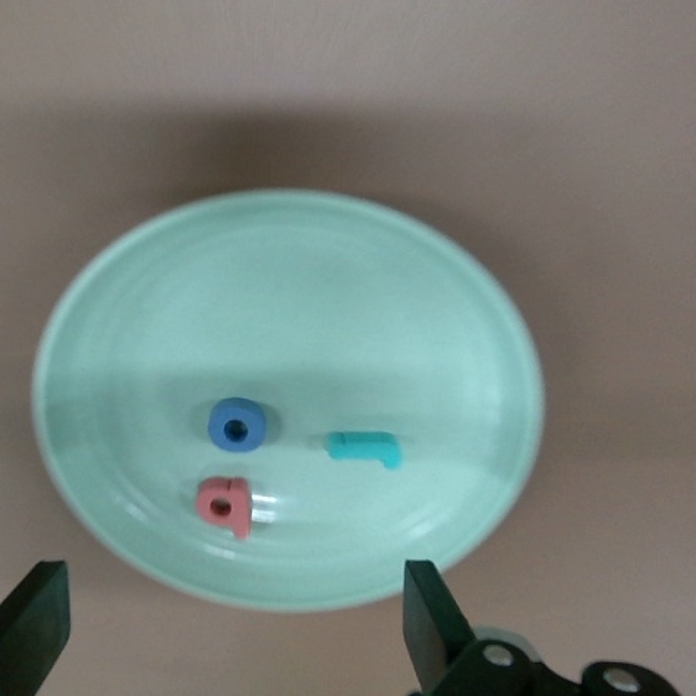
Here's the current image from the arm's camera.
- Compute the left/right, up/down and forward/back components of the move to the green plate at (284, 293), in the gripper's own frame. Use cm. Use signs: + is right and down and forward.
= +1.4, -8.2, +6.6
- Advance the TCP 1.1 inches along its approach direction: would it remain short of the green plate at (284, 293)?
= yes
